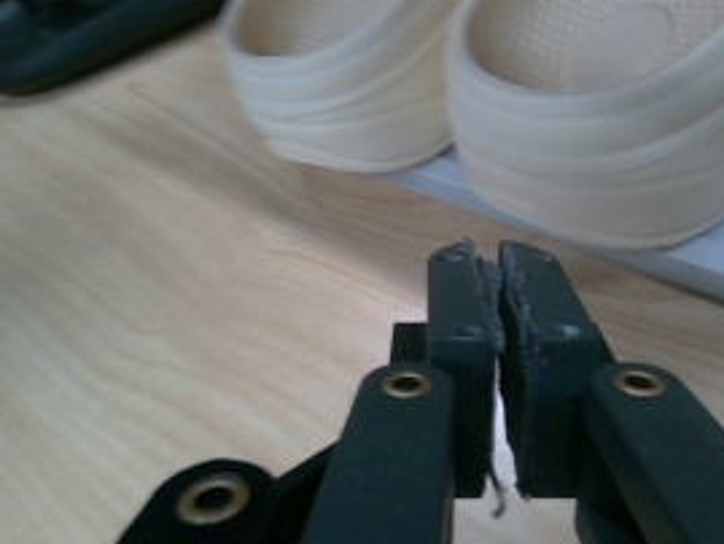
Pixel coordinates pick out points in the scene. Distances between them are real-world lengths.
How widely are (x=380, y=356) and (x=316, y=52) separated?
0.296 feet

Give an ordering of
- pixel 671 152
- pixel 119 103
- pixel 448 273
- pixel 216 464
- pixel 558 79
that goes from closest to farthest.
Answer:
pixel 216 464 → pixel 448 273 → pixel 671 152 → pixel 558 79 → pixel 119 103

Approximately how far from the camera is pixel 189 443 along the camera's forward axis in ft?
0.629

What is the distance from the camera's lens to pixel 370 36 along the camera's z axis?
0.531 ft

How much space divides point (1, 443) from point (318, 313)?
0.125 m

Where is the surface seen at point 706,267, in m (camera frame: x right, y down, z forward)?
(0.088, -0.001, 0.139)

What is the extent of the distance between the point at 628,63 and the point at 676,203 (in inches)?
1.79

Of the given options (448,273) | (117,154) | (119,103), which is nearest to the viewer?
(448,273)

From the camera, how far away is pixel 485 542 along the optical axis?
0.140 meters

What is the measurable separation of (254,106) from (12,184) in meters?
0.197

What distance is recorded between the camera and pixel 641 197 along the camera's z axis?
0.128 metres

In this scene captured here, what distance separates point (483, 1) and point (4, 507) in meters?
0.217

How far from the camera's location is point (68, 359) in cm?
23.5

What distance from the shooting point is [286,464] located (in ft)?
0.570

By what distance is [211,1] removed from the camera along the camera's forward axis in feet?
1.075

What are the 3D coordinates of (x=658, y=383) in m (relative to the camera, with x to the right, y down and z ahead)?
(0.036, 0.014, 0.068)

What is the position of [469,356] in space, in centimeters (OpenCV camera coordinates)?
(1.4, 1.1, 7.6)

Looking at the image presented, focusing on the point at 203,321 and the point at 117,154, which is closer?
the point at 203,321

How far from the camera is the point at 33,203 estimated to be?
1.003 ft

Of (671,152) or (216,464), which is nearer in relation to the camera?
(216,464)

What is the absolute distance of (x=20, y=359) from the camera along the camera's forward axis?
0.807 ft

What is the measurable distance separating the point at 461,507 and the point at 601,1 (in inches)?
5.82

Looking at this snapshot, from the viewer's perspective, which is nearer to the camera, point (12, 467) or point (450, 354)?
point (450, 354)
